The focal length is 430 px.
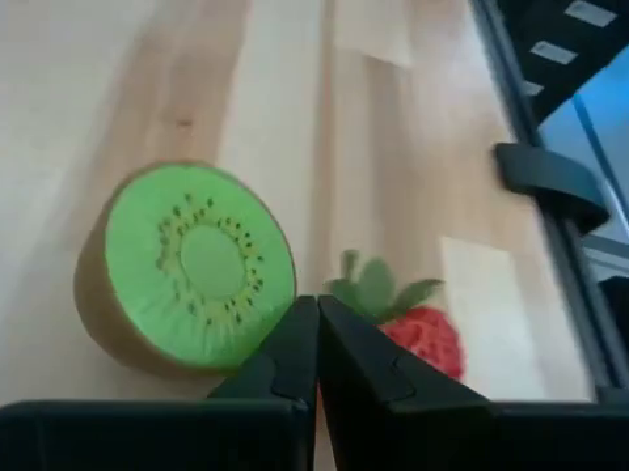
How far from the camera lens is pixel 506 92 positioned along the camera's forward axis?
241 mm

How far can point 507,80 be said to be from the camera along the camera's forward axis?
0.818 feet

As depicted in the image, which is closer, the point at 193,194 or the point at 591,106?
the point at 193,194

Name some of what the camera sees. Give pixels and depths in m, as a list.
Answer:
- strawberry (418,332): 0.104 m

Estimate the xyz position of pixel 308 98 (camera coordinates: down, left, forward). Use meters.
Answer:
(-0.058, 0.003, 0.181)

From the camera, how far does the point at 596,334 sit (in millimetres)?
169

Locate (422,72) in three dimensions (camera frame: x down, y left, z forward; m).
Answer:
(-0.084, -0.055, 0.223)

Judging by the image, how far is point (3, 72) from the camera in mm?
135

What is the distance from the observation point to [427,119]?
0.203 m

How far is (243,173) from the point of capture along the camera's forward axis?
14.8cm

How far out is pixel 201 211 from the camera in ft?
0.307

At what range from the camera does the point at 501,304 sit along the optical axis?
0.521ft

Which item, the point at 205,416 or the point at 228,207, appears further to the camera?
the point at 228,207

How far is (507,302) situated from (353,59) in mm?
131

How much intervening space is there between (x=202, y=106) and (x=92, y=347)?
0.314ft

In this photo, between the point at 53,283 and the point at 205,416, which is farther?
the point at 53,283

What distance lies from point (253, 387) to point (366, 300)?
81mm

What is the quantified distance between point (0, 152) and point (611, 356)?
221 millimetres
